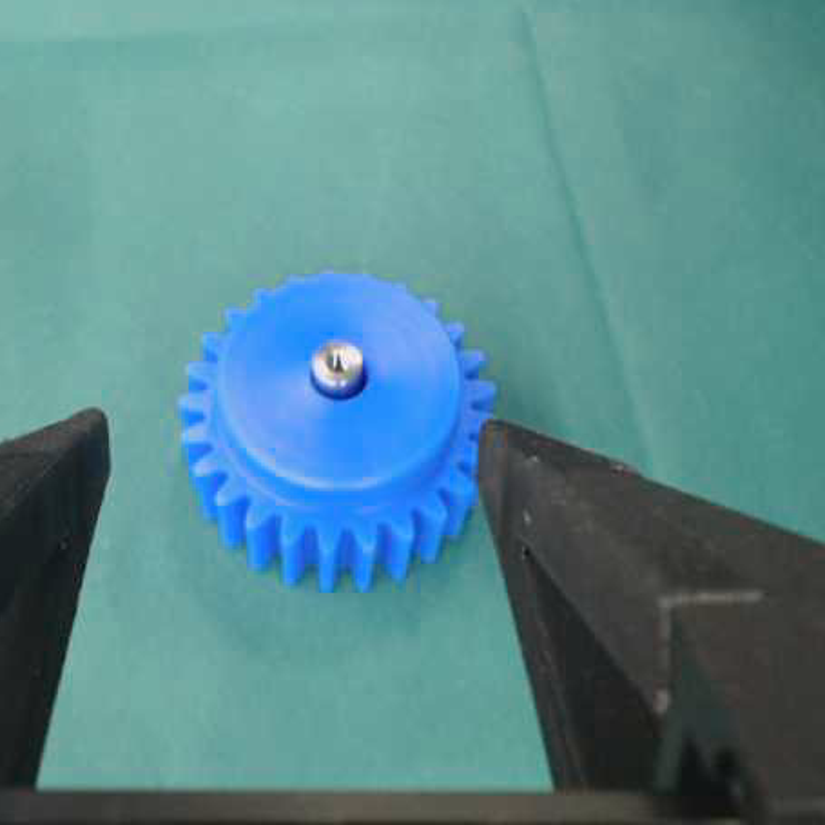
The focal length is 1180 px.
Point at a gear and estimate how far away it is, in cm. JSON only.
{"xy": [332, 454], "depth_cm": 27.0}
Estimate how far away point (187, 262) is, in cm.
34.7
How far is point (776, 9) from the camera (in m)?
0.392
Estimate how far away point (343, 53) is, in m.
0.384
